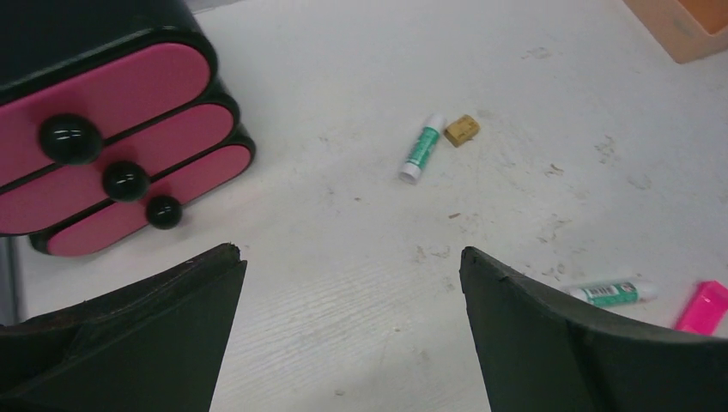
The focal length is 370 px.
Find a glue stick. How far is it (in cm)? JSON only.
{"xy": [415, 163], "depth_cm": 36.8}
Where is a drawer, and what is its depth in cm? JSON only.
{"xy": [132, 89], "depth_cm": 22.4}
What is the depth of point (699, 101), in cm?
43.3
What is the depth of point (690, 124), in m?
0.420
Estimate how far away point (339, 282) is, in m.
0.343
